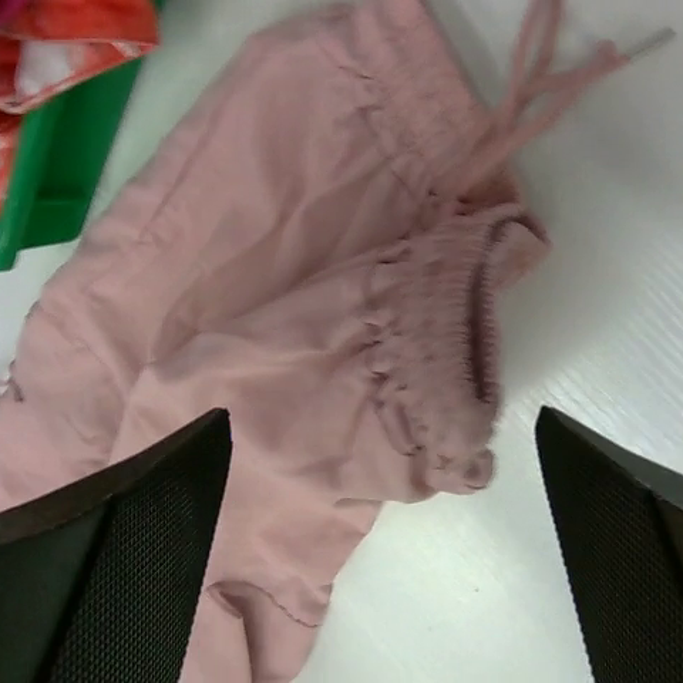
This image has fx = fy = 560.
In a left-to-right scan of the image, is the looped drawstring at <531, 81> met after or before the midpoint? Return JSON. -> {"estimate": "after"}
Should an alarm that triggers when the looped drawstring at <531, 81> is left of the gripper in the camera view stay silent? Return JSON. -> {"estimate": "yes"}
